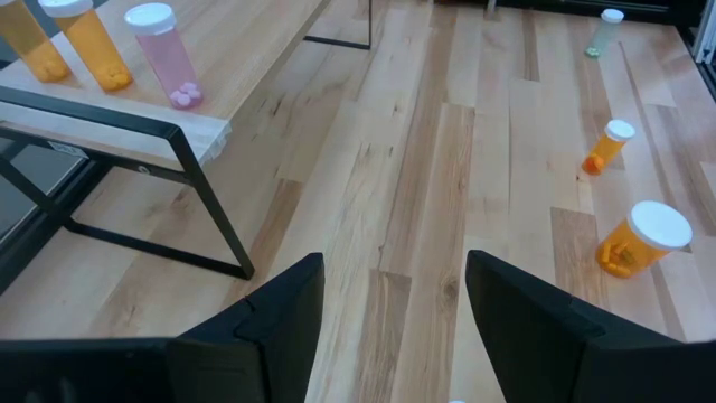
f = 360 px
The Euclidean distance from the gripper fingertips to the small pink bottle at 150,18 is 20.7 centimeters.
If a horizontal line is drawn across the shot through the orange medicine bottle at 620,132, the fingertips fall below it.
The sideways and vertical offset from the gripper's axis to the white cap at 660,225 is 23.6 centimeters to the right and 6.1 centimeters down.
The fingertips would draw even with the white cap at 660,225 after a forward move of 17.7 centimeters.
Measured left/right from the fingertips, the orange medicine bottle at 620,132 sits 25.5 centimeters to the right.
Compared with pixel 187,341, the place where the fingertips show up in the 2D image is higher.
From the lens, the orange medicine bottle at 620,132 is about 36.9 centimeters away.
